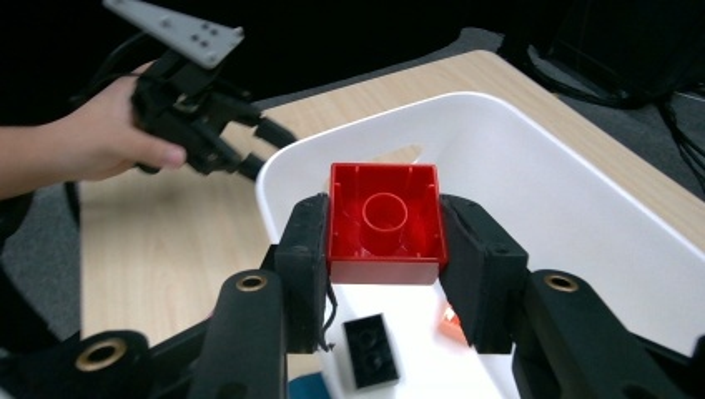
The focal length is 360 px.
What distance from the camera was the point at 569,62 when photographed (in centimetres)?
161.5

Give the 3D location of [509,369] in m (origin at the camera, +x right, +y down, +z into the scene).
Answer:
(0.120, 0.130, 0.273)

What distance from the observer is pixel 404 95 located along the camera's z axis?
50.2cm

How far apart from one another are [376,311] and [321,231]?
241 millimetres

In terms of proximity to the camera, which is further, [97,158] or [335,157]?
[97,158]

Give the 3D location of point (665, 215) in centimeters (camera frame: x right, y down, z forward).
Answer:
(32.7, 1.7, 37.3)

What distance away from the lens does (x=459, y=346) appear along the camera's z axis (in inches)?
11.26

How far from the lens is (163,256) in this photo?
0.343 m

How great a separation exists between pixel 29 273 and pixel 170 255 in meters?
1.005

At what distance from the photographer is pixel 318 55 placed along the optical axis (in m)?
1.026

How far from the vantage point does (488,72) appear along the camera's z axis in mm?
538

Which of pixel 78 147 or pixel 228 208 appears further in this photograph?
pixel 228 208

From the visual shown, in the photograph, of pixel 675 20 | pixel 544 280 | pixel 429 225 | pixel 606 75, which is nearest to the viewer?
pixel 544 280

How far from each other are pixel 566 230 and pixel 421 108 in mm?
126

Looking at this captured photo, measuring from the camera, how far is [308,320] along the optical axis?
0.075 m

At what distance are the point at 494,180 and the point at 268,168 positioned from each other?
17.5 centimetres

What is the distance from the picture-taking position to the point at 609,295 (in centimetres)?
22.5

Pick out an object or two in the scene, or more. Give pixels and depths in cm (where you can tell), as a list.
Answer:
- white bin (532, 182): 25.0 cm
- red square brick (383, 220)
- orange brick (449, 323)
- black brick (371, 349): 26.3 cm
